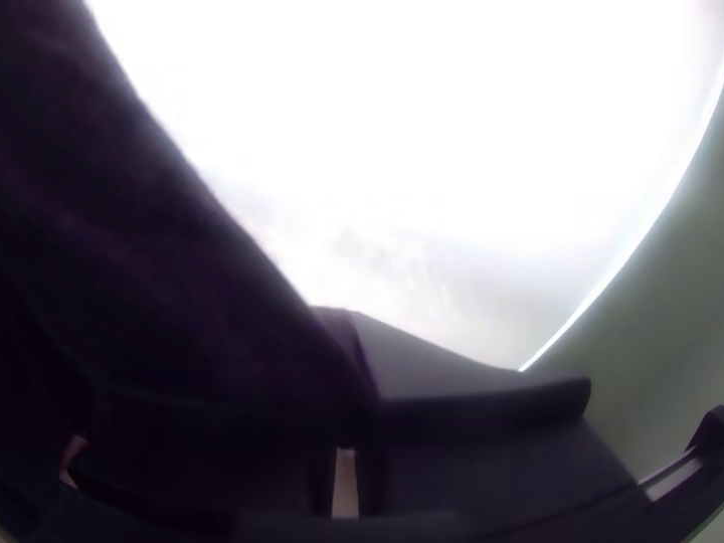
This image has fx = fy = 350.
depth to point column 279, row 129 (cm)	50.2
point column 540, row 218 camera depth (cm)	59.2
d(point column 589, row 225, point column 551, row 32) (cm)	39.1
point column 434, row 60 depth estimate (cm)	43.6
